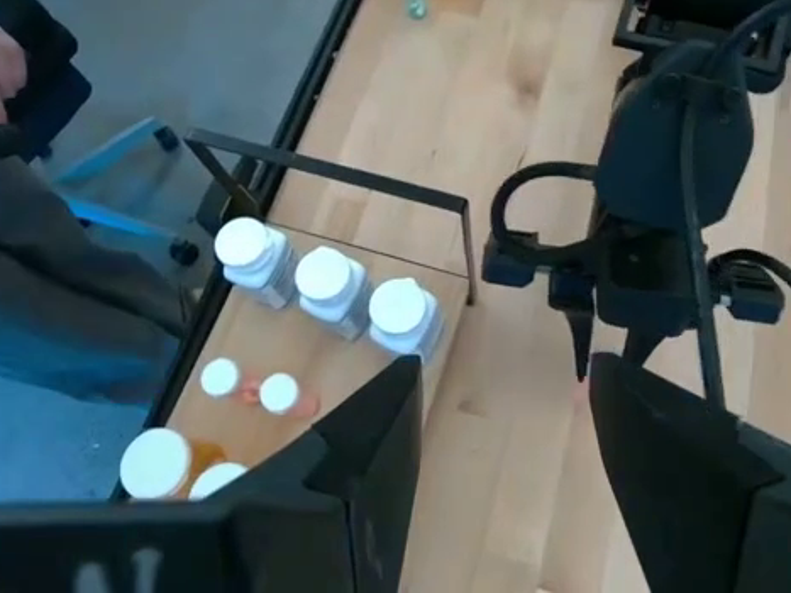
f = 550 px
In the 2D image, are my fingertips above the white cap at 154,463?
Yes
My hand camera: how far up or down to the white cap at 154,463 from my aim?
Down: 7.2 inches
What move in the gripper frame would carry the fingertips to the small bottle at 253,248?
Left: 6.4 inches / down: 2.3 inches / forward: 11.3 inches
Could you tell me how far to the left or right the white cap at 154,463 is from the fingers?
Left: 8.5 inches
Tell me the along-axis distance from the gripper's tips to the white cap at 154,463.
About 8.1 inches
